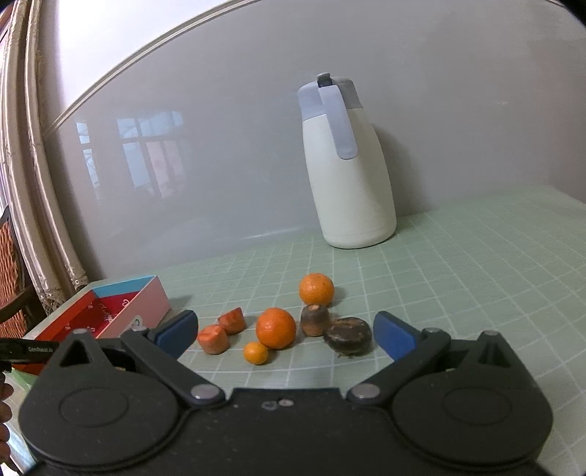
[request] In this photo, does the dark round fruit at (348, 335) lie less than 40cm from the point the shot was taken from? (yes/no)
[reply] Yes.
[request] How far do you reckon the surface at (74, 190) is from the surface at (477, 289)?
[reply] 95.7cm.
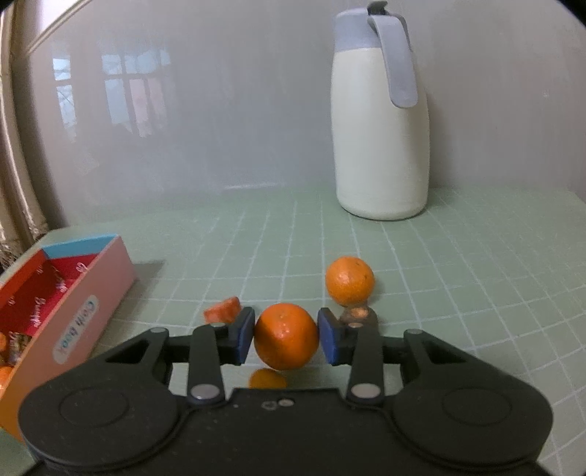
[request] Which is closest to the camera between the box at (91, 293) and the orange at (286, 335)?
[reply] The orange.
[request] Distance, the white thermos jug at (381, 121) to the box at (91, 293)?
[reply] 33.1cm.
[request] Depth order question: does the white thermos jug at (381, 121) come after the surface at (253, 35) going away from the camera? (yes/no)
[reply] No.
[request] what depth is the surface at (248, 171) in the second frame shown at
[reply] 43.5cm.
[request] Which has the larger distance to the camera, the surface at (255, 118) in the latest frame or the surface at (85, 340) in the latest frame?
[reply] The surface at (255, 118) in the latest frame.
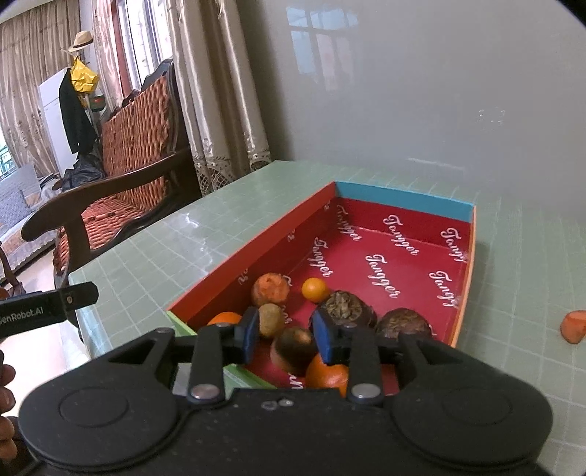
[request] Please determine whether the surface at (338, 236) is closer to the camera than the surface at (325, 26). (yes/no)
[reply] Yes.
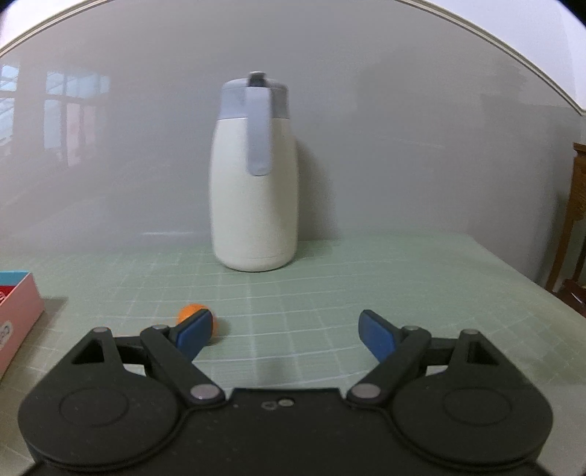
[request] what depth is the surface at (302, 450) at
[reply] 4.0cm.
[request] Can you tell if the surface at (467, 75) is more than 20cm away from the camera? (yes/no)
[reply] Yes.
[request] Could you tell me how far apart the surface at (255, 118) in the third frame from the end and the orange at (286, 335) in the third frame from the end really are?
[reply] 36.7cm.
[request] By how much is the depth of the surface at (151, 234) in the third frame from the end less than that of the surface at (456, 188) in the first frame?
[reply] 6.7cm.
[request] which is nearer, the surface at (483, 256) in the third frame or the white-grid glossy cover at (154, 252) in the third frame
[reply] The surface at (483, 256) in the third frame.
